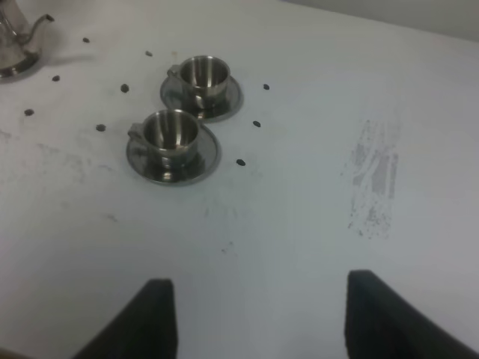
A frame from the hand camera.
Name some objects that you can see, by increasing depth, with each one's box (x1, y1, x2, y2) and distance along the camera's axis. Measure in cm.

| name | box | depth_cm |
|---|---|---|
| metal cup | [128, 109, 200, 168] | 46.9 |
| metal saucer | [126, 126, 220, 185] | 47.0 |
| metal teapot | [0, 0, 54, 78] | 53.5 |
| metal saucer | [160, 76, 243, 123] | 53.6 |
| metal cup | [168, 55, 231, 109] | 53.7 |
| metal saucer | [0, 54, 40, 79] | 55.7 |

